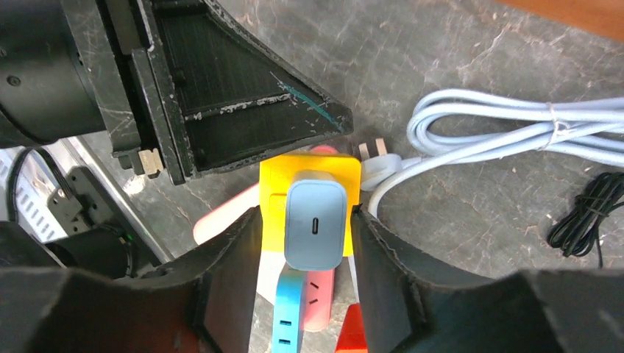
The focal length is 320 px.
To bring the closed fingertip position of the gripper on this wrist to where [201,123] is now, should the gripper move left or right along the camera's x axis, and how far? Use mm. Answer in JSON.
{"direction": "left", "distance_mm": 43}

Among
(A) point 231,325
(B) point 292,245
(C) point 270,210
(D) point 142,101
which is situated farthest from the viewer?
(C) point 270,210

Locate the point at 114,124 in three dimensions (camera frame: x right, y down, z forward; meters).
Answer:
(-0.071, -0.019, 0.114)

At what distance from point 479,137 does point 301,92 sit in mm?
151

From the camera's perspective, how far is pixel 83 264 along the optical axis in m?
0.278

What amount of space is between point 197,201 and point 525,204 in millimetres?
283

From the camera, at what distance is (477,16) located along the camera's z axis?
0.232 meters

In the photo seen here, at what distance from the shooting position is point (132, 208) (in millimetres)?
336

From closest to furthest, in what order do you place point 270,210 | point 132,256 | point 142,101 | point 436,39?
point 142,101, point 270,210, point 436,39, point 132,256

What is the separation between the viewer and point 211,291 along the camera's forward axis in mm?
69

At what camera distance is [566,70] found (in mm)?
220

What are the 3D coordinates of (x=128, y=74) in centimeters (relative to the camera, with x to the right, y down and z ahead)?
(-6.8, -3.8, 11.8)

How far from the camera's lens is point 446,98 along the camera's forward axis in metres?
0.236

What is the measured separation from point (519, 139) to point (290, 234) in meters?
0.164

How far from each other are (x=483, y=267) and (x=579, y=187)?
0.088 m

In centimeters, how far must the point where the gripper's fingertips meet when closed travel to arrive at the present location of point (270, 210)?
4.2

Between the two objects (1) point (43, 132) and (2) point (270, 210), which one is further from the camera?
(2) point (270, 210)

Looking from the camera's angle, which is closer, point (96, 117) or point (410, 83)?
point (96, 117)

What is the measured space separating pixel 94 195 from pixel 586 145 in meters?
0.436

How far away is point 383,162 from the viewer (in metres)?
0.227

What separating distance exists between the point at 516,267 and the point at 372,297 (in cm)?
20.3

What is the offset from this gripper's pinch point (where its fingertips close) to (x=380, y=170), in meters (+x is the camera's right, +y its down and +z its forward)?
(0.051, -0.021, 0.077)

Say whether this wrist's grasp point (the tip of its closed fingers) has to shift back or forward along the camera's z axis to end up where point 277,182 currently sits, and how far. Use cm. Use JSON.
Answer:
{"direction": "forward", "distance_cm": 3.6}

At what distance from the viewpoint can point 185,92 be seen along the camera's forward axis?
12.5 centimetres

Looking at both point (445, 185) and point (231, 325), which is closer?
point (231, 325)

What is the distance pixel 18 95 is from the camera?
0.114 m

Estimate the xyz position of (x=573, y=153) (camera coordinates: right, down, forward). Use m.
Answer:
(0.176, -0.016, 0.210)
